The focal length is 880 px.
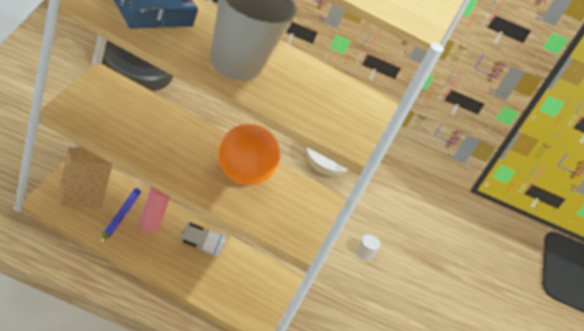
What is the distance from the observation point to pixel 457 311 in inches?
55.21

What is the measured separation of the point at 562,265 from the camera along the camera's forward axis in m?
1.56

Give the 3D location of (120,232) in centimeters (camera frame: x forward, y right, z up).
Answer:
(127.0, -25.1, -9.9)

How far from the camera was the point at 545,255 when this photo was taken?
1565 mm

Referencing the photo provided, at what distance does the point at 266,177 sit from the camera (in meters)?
1.14

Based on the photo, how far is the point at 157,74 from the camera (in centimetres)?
152.5

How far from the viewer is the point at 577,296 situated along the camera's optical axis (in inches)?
59.51

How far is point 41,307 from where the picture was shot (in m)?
1.96

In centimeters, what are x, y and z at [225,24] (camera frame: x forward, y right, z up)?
(98.1, -7.5, 15.7)

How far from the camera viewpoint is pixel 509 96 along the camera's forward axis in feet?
5.45
